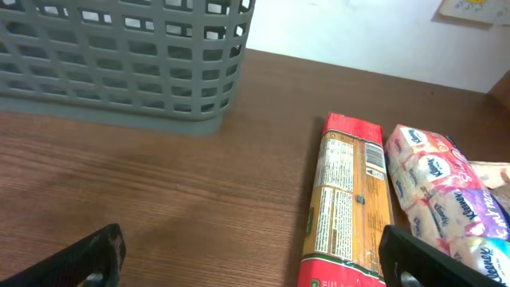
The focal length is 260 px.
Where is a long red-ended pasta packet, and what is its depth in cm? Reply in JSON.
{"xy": [349, 218], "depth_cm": 24.7}
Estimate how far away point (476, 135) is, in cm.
46.1
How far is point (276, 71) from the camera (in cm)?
52.2
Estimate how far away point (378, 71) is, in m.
0.60
